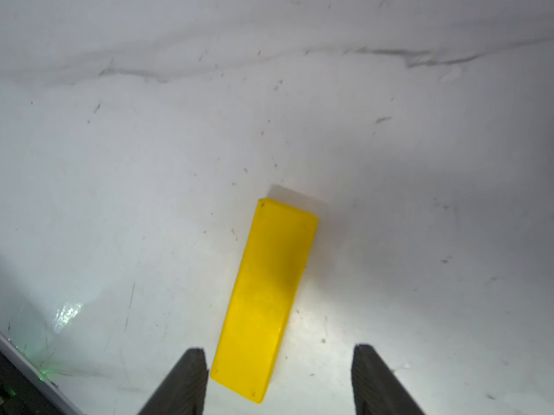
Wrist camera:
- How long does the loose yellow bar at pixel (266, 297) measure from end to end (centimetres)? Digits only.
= 9.4
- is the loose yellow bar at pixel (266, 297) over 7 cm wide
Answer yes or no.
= No.
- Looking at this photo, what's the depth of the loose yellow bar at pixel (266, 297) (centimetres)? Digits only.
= 14.7
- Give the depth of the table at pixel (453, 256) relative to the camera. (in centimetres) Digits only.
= 13.9
